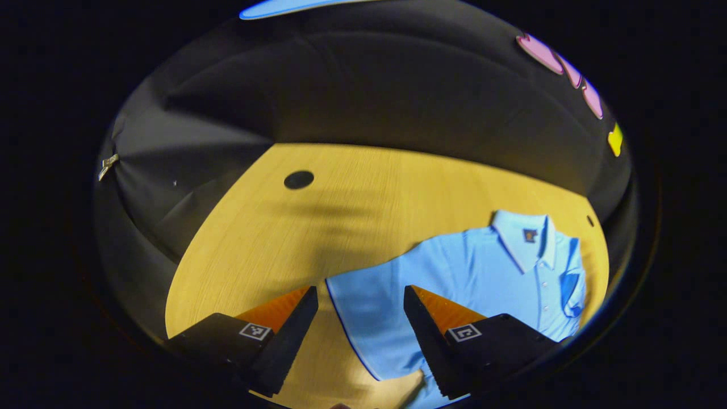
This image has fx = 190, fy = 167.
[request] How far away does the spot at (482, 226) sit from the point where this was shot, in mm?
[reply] Estimated at 230 millimetres.
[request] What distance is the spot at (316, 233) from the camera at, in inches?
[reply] Depth: 8.6 inches.
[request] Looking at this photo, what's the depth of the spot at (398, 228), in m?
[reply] 0.227 metres from the camera.
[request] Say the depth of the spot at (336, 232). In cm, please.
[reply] It's 22.2 centimetres away.
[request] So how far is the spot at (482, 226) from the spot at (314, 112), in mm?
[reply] Straight line: 338 millimetres.
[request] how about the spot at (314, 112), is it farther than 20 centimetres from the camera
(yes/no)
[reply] Yes.
